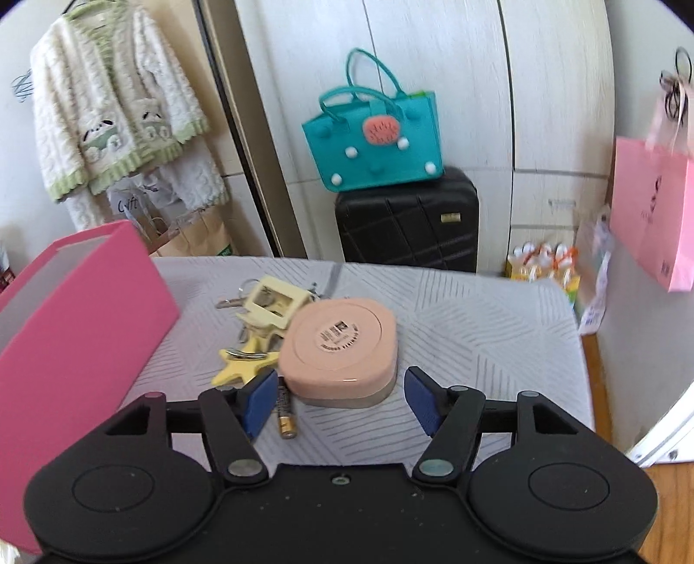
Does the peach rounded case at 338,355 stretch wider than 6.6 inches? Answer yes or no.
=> No.
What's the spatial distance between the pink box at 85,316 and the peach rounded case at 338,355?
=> Approximately 7.7 inches.
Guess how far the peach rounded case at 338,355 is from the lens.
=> Approximately 7.5 inches.
